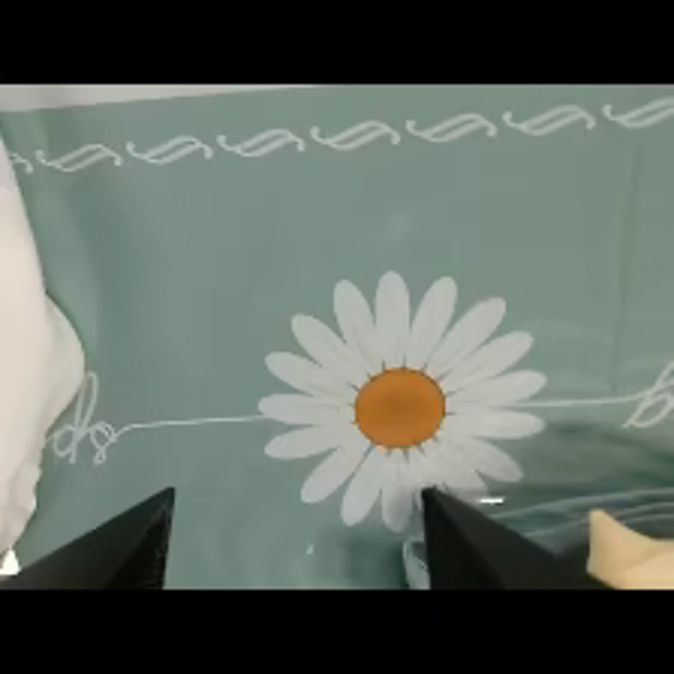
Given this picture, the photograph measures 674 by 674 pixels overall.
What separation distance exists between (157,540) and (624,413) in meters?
0.211

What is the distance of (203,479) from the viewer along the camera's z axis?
31.4cm

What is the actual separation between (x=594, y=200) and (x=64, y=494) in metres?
0.257

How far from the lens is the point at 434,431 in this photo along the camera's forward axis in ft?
0.984

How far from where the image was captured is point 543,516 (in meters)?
0.304

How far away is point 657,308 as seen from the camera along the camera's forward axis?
275 millimetres

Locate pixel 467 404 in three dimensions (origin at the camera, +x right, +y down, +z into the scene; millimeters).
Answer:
(75, 13, 295)

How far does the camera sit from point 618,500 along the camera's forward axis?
300 mm

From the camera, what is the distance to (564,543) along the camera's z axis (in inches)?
11.98

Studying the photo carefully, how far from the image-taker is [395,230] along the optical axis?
271 mm

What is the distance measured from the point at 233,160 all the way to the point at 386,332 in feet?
0.301

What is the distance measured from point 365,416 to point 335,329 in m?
0.042

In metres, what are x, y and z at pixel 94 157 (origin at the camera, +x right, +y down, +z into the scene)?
(-0.077, -0.084, 0.268)

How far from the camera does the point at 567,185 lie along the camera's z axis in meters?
0.261

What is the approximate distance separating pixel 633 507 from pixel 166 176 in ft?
0.787

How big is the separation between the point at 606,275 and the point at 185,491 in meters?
0.201

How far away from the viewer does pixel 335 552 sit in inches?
12.73

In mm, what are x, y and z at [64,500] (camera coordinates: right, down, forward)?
(-105, 58, 319)
